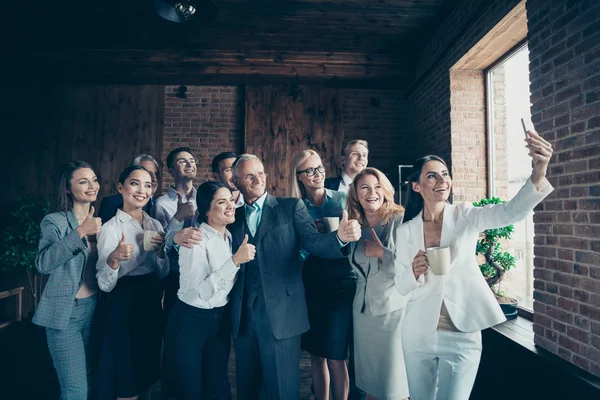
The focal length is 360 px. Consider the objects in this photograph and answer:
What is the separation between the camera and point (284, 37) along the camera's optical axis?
4.48 meters

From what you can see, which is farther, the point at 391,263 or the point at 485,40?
the point at 485,40

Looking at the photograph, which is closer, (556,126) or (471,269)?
(471,269)

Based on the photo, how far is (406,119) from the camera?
523cm

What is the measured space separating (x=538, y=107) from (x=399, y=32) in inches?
96.0

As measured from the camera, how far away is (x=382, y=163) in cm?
520

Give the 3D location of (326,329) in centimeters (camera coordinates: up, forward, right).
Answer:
(-77, 215, 16)

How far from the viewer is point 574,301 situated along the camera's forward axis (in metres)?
2.01

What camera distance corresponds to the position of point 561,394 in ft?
6.32

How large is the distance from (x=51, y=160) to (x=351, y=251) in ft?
16.4

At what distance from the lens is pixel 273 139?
5.18m

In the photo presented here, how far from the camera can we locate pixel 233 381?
9.55 ft

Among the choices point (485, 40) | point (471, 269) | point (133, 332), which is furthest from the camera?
point (485, 40)

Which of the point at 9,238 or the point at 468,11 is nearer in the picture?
the point at 468,11

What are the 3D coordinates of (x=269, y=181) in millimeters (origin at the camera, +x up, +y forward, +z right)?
(264, 5176, -435)

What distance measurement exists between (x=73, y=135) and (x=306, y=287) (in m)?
4.66

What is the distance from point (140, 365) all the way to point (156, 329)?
7.9 inches

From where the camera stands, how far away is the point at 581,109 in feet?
6.40

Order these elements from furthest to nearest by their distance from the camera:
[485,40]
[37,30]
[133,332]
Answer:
[37,30]
[485,40]
[133,332]

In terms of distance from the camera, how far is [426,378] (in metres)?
1.67

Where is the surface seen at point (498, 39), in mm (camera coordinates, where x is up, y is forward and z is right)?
(1380, 3123, 1707)

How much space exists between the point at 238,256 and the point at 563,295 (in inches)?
73.9

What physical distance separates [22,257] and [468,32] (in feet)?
18.1
